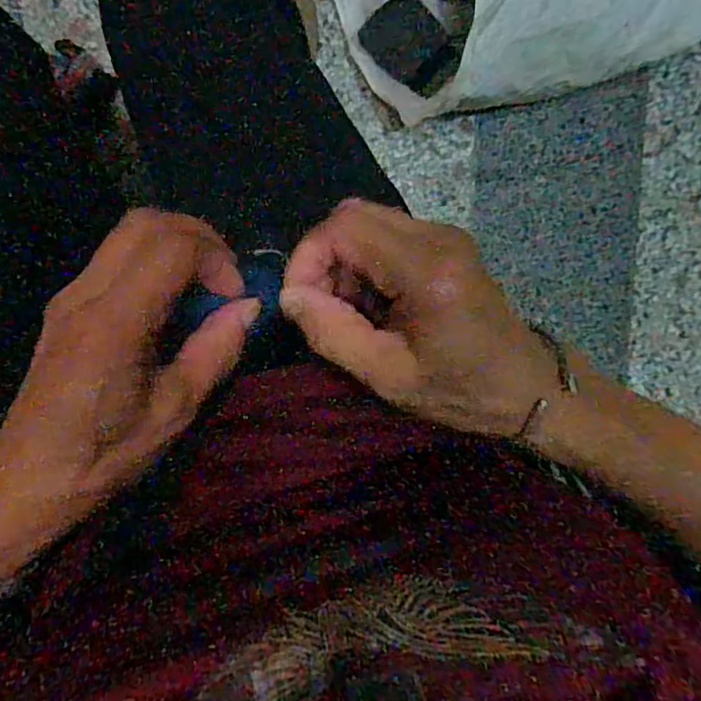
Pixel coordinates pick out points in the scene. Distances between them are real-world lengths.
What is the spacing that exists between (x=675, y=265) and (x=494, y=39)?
49.5 centimetres

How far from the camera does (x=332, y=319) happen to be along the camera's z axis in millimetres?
246

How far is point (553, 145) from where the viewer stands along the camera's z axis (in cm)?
83.0

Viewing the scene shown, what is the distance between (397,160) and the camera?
78.6 centimetres

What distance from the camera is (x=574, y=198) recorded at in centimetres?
85.7

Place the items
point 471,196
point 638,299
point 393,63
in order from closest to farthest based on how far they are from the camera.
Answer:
1. point 393,63
2. point 471,196
3. point 638,299

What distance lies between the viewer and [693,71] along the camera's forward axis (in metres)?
0.849

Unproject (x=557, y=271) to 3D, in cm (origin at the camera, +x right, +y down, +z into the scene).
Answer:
(29.4, -12.2, 87.2)

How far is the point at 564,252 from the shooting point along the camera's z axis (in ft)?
2.854

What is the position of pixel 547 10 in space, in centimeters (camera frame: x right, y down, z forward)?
(20.8, -36.7, 60.4)

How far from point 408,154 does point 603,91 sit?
289 millimetres

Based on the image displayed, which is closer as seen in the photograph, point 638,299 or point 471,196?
point 471,196

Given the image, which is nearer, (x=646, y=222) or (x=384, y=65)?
(x=384, y=65)

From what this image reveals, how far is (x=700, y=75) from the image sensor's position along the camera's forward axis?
2.802 ft

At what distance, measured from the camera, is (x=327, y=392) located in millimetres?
288

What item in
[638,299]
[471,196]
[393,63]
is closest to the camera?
[393,63]

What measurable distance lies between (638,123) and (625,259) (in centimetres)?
19.6

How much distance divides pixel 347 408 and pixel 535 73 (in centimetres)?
56.4

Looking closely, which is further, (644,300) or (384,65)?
(644,300)

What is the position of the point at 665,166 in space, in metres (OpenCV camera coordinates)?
(0.453, -0.276, 0.875)

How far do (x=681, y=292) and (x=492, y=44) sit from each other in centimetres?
52.1

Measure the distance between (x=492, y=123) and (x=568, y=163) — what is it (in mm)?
128

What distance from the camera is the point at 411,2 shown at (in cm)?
69.7
